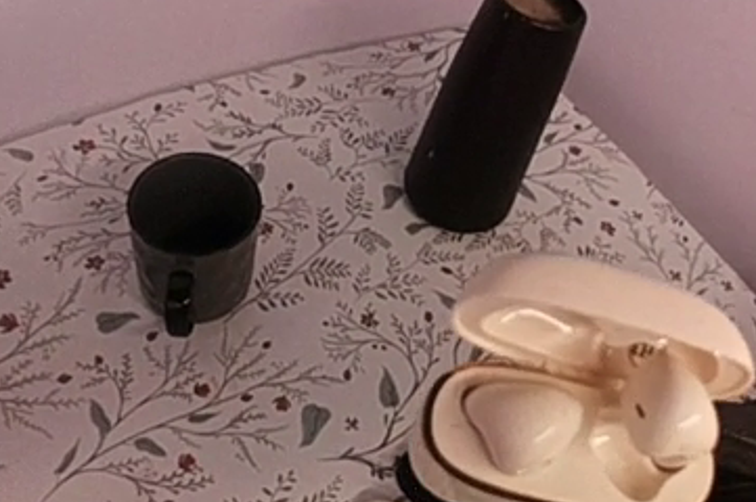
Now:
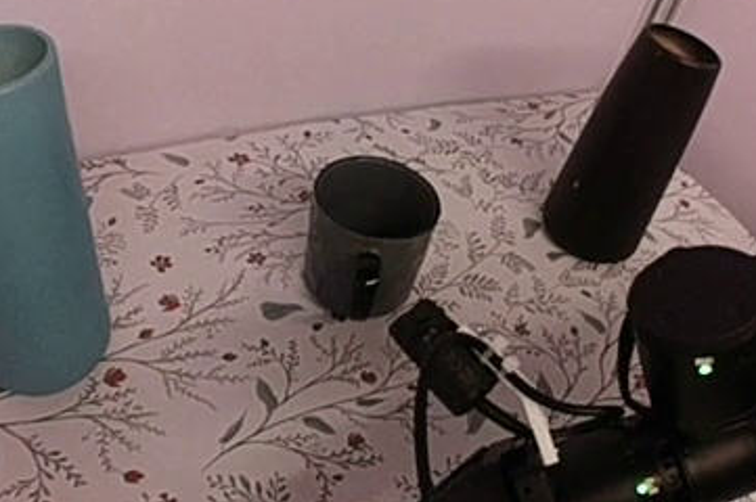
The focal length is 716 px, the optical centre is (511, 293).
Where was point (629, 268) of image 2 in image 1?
[500, 235]
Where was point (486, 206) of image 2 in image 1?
[344, 174]
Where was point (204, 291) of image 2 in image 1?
[41, 307]
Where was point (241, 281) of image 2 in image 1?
[78, 290]
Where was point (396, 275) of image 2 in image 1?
[222, 281]
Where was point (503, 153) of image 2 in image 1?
[371, 108]
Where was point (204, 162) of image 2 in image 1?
[48, 154]
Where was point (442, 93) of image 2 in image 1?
[309, 43]
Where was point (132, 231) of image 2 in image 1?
out of view
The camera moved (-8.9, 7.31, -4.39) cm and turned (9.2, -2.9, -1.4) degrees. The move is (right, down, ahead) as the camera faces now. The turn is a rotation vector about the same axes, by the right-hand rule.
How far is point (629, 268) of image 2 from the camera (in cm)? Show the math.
Same point in image 1: (500, 235)
Lens distortion: small
With the camera's turn undone = (500, 235) rotated by (-9.2, 2.9, 1.4) degrees = (536, 350)
Shift in x = 536 − 629 = -93 px
Pixels from centre = 536 − 511 = 25 px
Depth = (focal length × move right − pixels from centre × move ahead) ÷ shift = (716 × (-8.9) − 25 × (-4.39)) ÷ (-93) = (-6372.4 − (-109.75)) ÷ (-93) = -6262.65 ÷ (-93) = 67.3 cm
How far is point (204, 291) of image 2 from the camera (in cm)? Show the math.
Same point in image 1: (41, 307)
Lens distortion: too large to triangulate
Depth ≈ 48.5 cm
